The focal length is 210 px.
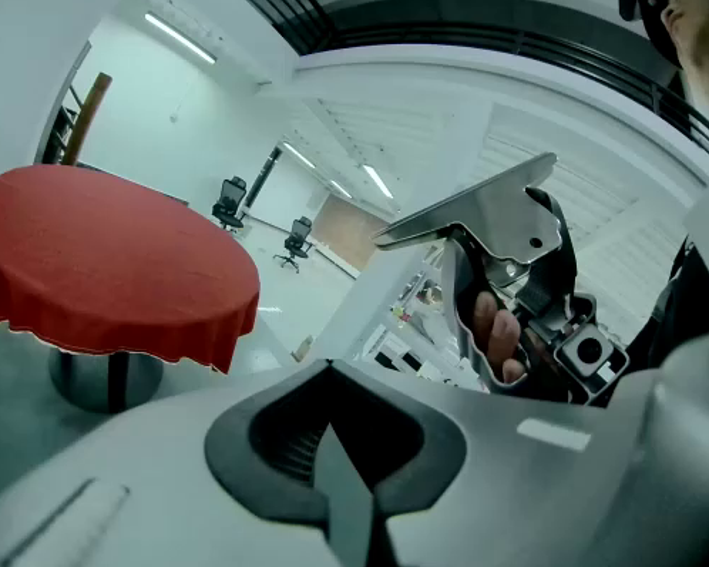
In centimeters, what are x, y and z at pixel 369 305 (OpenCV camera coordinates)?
(7.9, 11.6, 113.4)

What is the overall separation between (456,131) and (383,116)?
159.6 centimetres

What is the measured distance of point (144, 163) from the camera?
6.314 ft

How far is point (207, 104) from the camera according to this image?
2126mm

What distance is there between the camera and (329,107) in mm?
2515

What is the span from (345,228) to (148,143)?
14.881 ft

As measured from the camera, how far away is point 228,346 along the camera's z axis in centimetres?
43.6

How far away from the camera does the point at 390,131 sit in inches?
97.42

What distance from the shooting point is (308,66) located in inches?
69.16

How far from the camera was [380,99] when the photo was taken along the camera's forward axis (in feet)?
5.025

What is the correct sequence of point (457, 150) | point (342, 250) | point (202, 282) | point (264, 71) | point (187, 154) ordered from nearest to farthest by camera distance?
point (202, 282)
point (457, 150)
point (264, 71)
point (187, 154)
point (342, 250)

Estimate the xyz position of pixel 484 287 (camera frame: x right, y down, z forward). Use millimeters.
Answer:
(87, 4, 137)

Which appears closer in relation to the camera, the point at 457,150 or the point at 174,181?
the point at 457,150

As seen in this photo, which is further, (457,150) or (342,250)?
(342,250)

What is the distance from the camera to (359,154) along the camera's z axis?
3709mm

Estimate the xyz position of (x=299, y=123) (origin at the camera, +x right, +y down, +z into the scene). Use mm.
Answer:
(-1012, -3175, 3485)

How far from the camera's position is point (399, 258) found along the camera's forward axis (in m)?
1.133

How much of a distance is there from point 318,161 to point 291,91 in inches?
97.52

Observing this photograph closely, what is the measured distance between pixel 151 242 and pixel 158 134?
328.3 cm

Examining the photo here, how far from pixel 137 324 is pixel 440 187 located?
4.466 feet

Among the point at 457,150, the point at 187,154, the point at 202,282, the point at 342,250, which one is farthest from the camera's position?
the point at 342,250

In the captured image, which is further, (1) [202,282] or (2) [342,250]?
(2) [342,250]

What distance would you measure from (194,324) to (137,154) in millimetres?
3574
